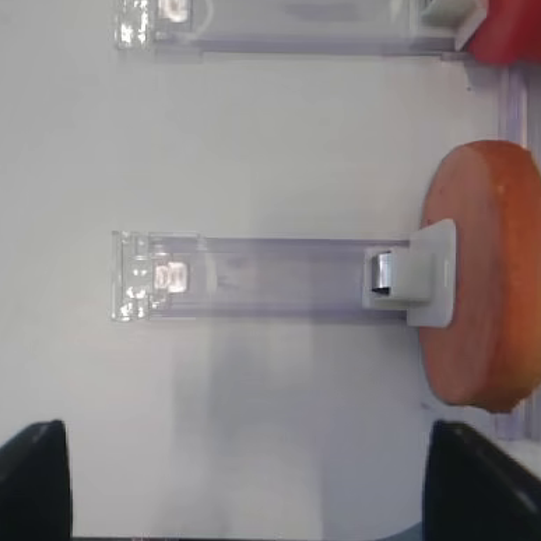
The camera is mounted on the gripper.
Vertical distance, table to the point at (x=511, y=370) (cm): 9
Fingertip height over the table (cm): 17
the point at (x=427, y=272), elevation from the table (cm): 5
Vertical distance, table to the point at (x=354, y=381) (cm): 0
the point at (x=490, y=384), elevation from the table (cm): 9
